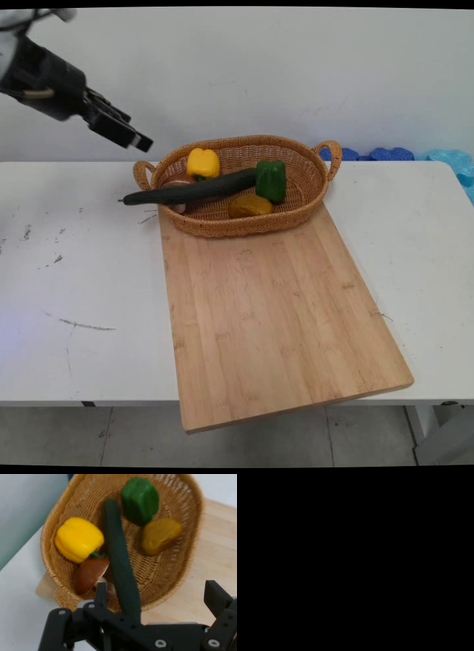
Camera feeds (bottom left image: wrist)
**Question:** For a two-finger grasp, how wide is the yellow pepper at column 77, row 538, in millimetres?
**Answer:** roughly 78 millimetres

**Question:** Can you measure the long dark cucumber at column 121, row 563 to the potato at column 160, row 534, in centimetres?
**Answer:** roughly 10.5 centimetres

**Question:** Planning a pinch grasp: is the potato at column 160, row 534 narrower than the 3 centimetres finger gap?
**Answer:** no

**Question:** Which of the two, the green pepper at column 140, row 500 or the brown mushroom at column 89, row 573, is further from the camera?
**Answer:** the green pepper

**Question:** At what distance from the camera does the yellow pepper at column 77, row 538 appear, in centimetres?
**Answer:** roughly 38.1 centimetres

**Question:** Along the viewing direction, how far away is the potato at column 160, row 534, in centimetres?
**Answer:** roughly 42.3 centimetres

